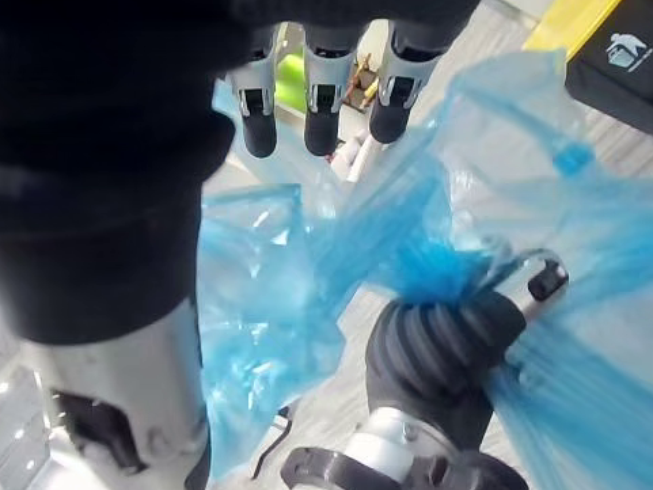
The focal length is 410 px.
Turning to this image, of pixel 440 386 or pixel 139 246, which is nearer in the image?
pixel 139 246

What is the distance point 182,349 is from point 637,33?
1.30m

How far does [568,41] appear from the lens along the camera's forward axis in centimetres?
114.5

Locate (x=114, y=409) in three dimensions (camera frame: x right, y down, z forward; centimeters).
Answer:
(-6.0, 4.7, 11.1)

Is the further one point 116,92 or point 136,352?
point 136,352

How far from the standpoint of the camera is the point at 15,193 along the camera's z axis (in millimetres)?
58

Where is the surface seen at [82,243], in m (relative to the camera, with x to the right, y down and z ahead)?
(-0.046, 0.000, 0.073)

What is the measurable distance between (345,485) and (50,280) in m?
0.14

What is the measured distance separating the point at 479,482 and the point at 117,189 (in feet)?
0.59

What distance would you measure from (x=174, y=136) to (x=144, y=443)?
0.339ft

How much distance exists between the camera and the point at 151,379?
11.0 centimetres

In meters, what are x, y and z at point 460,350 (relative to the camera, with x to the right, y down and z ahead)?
(0.066, 0.052, 0.214)

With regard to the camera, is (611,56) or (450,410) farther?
(611,56)

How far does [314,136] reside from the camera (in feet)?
0.64

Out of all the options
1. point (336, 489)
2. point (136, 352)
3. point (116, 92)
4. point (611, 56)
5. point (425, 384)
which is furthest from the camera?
point (611, 56)

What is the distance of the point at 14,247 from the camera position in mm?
70

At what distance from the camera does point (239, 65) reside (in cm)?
5.2

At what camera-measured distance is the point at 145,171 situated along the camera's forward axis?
0.213 feet

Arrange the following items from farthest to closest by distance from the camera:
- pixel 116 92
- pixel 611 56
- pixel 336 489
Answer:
pixel 611 56, pixel 336 489, pixel 116 92

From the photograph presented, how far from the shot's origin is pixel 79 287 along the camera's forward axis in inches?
3.18

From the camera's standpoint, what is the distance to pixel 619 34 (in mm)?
1043

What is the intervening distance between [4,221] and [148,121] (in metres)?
0.03

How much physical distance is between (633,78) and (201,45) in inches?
54.07
